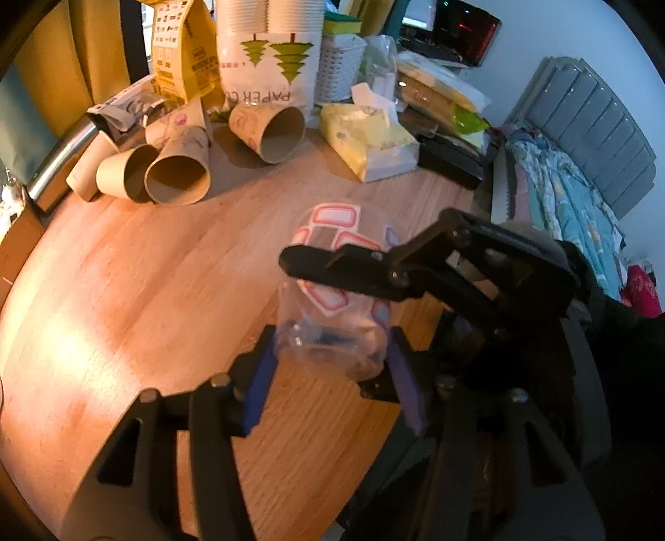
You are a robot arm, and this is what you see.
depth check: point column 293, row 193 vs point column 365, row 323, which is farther point column 293, row 193
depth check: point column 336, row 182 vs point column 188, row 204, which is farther point column 336, row 182
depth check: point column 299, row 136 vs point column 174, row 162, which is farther point column 299, row 136
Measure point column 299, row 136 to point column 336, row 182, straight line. around 0.080 m
